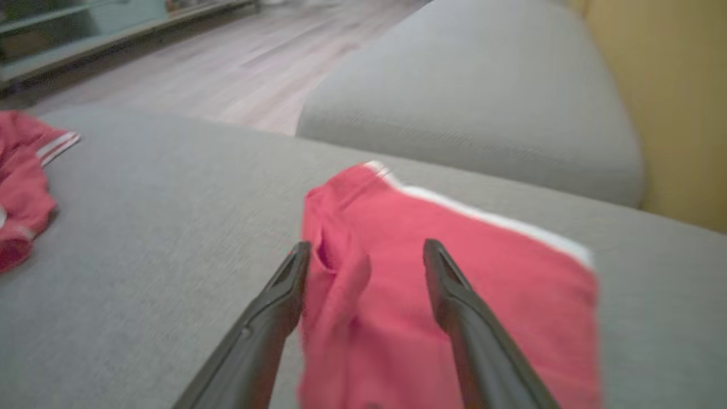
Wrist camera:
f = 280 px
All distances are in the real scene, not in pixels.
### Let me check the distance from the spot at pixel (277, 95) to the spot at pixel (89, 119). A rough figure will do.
100 centimetres.

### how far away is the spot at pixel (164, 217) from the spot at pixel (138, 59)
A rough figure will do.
218 centimetres.

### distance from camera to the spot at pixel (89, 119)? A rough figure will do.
38 centimetres.

